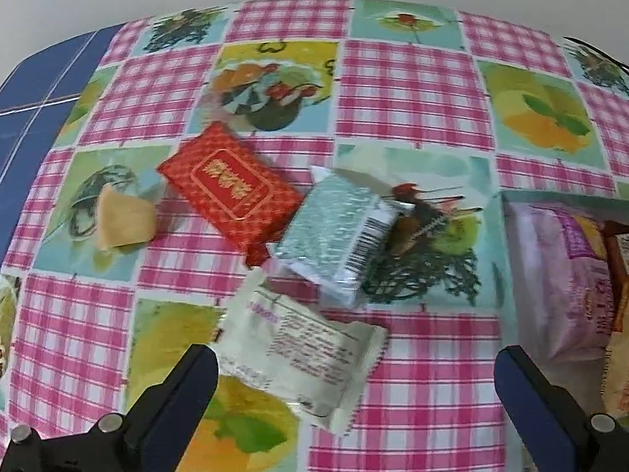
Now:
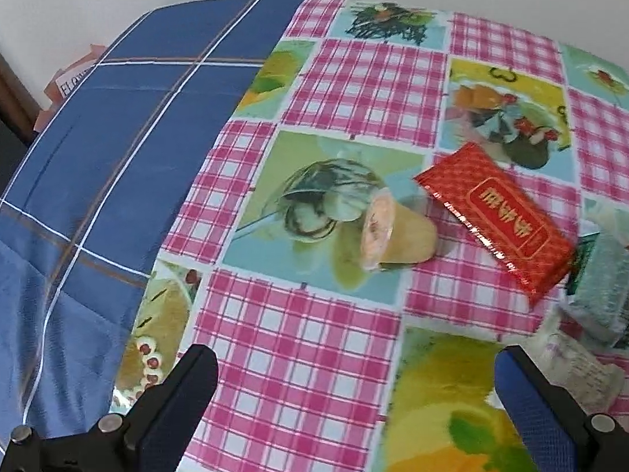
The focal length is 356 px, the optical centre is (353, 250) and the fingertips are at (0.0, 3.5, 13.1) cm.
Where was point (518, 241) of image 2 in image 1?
[233, 203]
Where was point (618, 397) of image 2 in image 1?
[383, 361]
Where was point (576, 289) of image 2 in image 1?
[283, 241]
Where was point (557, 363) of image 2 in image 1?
[260, 323]
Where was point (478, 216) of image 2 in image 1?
[198, 189]
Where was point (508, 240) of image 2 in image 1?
[223, 204]
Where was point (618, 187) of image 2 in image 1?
[392, 124]
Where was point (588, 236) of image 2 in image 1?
[319, 182]
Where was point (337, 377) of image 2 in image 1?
[94, 348]
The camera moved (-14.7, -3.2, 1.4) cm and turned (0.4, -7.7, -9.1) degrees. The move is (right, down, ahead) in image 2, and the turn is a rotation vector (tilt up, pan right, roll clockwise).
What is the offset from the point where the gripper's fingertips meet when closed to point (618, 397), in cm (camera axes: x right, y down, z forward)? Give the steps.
Match in image 1: (383, 361)
Lens distortion: too large to triangulate
Depth by eye ≈ 17.7 cm
Right of the camera ≈ 18.0 cm
Down from the camera ≈ 10.0 cm
Offset = (right, down, depth) − fingertips = (18.0, 10.0, 17.7) − (0.0, 3.5, 13.1) = (18.0, 6.5, 4.6) cm
Is that point where the fingertips would close? no
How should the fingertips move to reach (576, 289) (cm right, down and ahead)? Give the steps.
Match in image 1: (283, 241)
Lens distortion: too large to triangulate
Depth by eye ≈ 18.5 cm
Right of the camera ≈ 13.5 cm
Down from the camera ≈ 2.4 cm
Offset = (right, down, depth) − fingertips = (13.5, 2.4, 18.5) − (0.0, 3.5, 13.1) = (13.5, -1.1, 5.4) cm
Is that point where the fingertips would close? no
